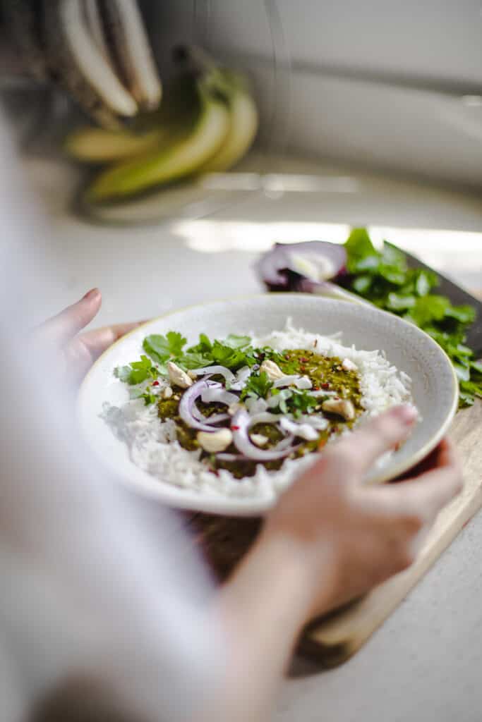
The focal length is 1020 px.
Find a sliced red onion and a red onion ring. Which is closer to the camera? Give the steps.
Sliced red onion: pixel (300, 264), depth ≈ 73.1 cm
Red onion ring: pixel (248, 445), depth ≈ 53.1 cm
Depths: 53.1 < 73.1
Closer: red onion ring
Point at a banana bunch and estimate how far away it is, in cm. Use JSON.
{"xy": [173, 132], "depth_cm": 103.9}
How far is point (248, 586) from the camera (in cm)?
47.8
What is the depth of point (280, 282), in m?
0.72
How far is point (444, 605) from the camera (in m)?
0.54
